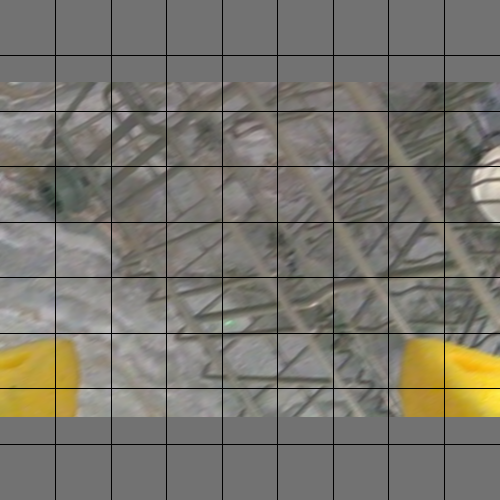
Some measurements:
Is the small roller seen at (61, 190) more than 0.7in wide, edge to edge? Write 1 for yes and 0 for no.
1
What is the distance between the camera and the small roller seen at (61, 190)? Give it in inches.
12.1
